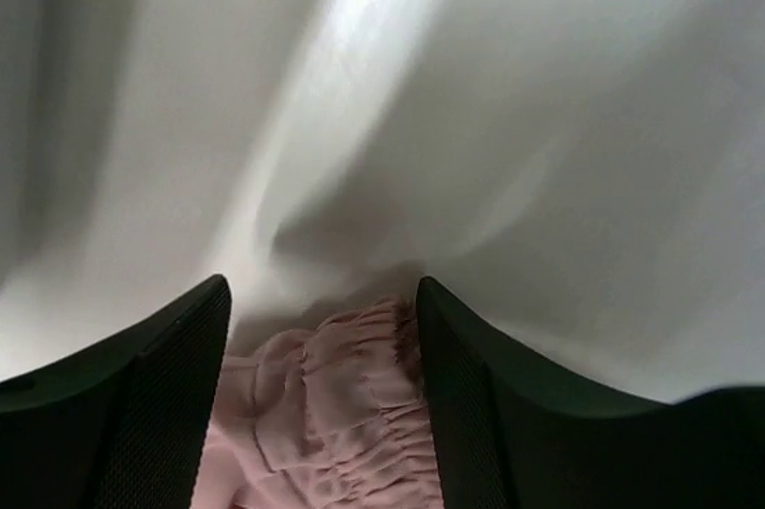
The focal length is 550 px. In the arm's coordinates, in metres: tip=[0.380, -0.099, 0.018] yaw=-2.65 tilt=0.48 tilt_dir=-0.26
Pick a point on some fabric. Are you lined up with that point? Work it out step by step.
Fabric: pixel (319, 462)
Spot straight below the gripper: (333, 271)
Error right in the image ≈ 0.009 m, ignoring height (the point only appears left of the landing spot because of the viewpoint)
Error up in the image ≈ -0.038 m
Image right, in the arm's axes = (cos(yaw), sin(yaw)) = (cos(-2.65), sin(-2.65)) = (-0.882, -0.472)
Image up, in the arm's axes = (-sin(yaw), cos(yaw)) = (0.472, -0.882)
Move = error right × image right + error up × image up = 0.009 × (-0.882, -0.472) + (-0.038) × (0.472, -0.882) = (-0.026, 0.029) m
Goal = tip + move = (0.380, -0.099) + (-0.026, 0.029) = (0.354, -0.070) m
Length of the move = √((-0.026)² + 0.029²) = 0.039 m
Lined up (within 0.02 m)? 0.039 ≥ 0.02, so no
